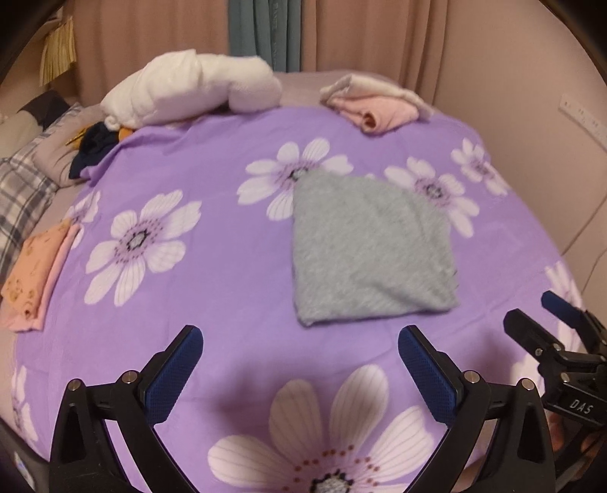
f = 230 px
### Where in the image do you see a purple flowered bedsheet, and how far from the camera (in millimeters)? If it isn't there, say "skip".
(213, 296), 269mm

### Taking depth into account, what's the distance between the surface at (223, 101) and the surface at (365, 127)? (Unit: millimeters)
Roughly 366mm.

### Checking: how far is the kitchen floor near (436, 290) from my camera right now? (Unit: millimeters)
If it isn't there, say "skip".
skip

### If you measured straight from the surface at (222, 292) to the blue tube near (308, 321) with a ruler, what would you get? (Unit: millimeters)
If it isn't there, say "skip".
skip

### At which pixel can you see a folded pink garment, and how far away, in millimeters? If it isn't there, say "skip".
(373, 112), 467mm

